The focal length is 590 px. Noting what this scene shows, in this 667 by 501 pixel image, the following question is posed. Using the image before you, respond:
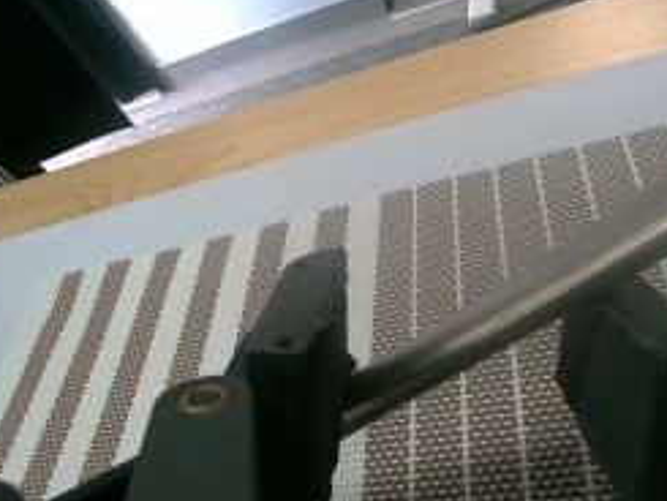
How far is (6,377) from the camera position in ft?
0.735

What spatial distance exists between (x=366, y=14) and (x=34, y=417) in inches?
62.27

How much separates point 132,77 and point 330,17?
62.6cm

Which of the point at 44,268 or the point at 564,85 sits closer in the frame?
the point at 564,85

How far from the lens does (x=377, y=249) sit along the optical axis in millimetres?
179

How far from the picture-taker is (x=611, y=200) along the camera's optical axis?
15.1 cm

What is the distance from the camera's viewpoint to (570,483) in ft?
0.375

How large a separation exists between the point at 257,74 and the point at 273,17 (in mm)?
163

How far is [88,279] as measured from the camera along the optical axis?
0.789 ft

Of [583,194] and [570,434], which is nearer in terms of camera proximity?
[570,434]

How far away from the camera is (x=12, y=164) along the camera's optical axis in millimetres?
1458

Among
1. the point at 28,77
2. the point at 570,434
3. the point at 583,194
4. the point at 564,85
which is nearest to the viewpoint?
the point at 570,434

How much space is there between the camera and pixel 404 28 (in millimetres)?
1521

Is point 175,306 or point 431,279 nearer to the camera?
point 431,279

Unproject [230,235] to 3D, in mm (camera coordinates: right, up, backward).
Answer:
(-36, 5, -217)

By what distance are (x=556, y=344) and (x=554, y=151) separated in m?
0.066

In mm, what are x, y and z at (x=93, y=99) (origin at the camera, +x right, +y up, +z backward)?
(-545, 347, -1441)

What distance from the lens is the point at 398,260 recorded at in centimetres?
17.3

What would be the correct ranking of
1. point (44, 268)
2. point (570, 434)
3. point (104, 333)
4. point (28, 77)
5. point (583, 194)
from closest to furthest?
point (570, 434) → point (583, 194) → point (104, 333) → point (44, 268) → point (28, 77)

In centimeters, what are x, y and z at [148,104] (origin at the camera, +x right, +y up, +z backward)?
(-56.0, 44.6, -190.4)

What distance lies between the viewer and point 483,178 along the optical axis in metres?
0.177

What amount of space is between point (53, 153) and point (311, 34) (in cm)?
73.8

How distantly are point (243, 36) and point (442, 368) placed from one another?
1.801m
